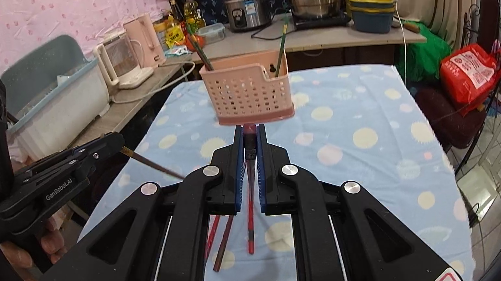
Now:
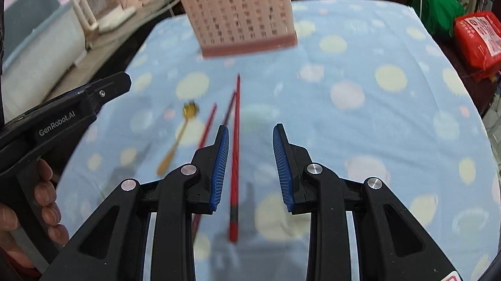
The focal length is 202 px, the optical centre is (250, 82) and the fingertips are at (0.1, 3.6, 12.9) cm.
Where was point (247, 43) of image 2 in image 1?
[255, 115]
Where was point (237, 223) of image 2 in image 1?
[253, 241]
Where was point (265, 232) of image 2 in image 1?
[272, 246]
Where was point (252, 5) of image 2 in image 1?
[260, 88]
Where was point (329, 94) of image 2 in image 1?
[317, 154]
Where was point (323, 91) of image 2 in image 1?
[313, 152]
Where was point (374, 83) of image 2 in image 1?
[351, 143]
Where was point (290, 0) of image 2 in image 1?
[288, 79]
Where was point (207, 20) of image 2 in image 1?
[224, 98]
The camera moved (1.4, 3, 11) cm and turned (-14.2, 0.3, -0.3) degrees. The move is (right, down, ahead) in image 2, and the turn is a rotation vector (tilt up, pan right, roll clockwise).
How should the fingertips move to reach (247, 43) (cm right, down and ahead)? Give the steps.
Match in image 1: (255, 115)
Lens distortion: small
Corrected for the turn = (255, 115) rotated by (14.2, -0.3, 0.3) degrees = (254, 65)
Shift in y = 65 − 43 = 22 px
Pixels from centre = 65 − 82 = -17 px
Depth = (focal length × move down − pixels from centre × move ahead) / shift = (202 × 3 − (-17) × 11) / 22 = (606 − (-187)) / 22 = 793 / 22 = 36.0 cm
Right of the camera ≈ -0.7 cm
Down from the camera ≈ -7.1 cm
From the fingertips = (right, down, depth) − fingertips = (-0.7, -7.1, 36.0) − (0.1, 3.6, 12.9) = (-0.8, -10.7, 23.1) cm
Between the fingers? no
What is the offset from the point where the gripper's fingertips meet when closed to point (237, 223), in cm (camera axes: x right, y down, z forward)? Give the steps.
Match in image 1: (253, 241)
Lens distortion: too large to triangulate
Estimated depth ≈ 15.8 cm
Right of the camera ≈ -1.3 cm
Down from the camera ≈ 13.5 cm
From the fingertips = (right, down, depth) − fingertips = (-1.3, 13.5, 15.8) − (0.1, 3.6, 12.9) = (-1.4, 9.9, 2.9) cm
Between the fingers? no
